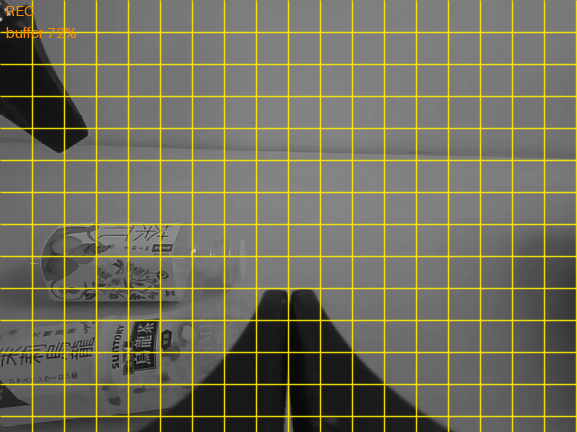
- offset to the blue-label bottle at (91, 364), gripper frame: 5 inches left, 5 inches down, 5 inches forward
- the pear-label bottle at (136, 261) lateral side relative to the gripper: Left
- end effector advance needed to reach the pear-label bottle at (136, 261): 9 inches
